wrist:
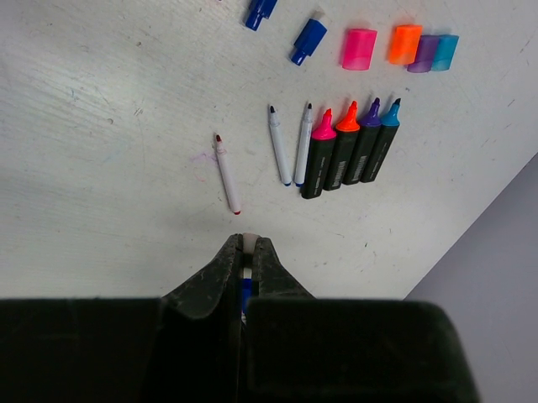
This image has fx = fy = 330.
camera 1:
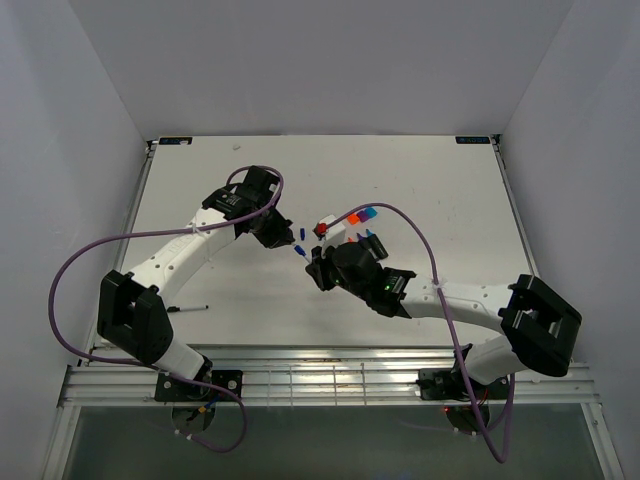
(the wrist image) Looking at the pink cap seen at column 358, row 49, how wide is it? 0.026 m
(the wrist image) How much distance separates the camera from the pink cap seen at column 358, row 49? 0.273 m
